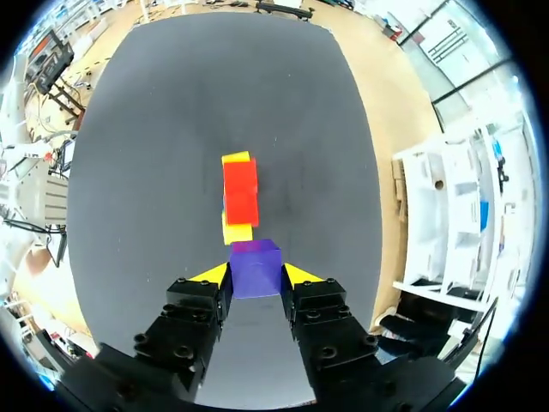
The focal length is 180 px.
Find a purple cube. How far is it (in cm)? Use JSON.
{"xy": [256, 259], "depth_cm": 10.4}
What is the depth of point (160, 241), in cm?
25.0
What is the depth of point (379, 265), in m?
0.316
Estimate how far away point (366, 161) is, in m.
0.331
